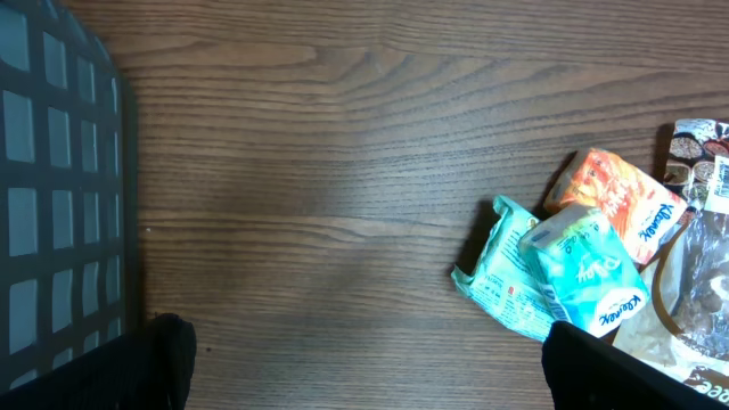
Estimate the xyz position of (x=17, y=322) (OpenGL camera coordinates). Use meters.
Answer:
(-0.131, -0.044, -0.138)

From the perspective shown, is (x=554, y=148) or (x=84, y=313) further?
(x=554, y=148)

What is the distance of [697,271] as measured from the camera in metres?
0.252

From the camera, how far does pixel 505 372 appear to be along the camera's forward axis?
0.899ft

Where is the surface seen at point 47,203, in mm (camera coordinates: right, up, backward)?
(-134, 1, -154)

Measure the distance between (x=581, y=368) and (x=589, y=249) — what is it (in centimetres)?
16.4

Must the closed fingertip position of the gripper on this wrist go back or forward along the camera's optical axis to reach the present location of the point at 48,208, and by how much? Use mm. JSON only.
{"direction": "forward", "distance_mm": 60}

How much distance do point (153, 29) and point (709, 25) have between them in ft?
1.359

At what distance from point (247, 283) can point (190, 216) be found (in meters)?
0.062

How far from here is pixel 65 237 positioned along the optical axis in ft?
0.542

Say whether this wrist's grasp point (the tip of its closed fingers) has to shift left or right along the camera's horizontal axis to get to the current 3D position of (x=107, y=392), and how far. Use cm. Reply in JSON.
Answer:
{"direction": "left", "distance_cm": 4.7}

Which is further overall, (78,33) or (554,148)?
(554,148)

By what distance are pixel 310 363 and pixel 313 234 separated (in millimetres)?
94

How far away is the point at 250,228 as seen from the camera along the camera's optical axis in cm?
26.5

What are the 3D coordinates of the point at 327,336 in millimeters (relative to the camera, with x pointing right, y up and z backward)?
(-28, -95, -268)

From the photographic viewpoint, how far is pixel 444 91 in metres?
0.271

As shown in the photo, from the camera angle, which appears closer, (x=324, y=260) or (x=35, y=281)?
(x=35, y=281)

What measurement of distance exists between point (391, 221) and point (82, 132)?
0.614 ft

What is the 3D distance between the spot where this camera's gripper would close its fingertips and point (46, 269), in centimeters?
14.5

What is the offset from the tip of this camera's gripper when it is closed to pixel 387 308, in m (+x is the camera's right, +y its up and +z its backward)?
(0.017, -0.041, -0.175)

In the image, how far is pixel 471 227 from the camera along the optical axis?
0.894ft

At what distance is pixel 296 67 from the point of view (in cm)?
26.6

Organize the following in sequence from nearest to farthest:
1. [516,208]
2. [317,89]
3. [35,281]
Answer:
[35,281], [516,208], [317,89]

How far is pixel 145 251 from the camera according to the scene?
0.858 ft

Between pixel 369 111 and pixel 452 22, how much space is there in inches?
3.57

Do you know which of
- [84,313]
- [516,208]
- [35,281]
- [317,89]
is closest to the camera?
[35,281]

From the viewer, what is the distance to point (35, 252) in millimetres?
147
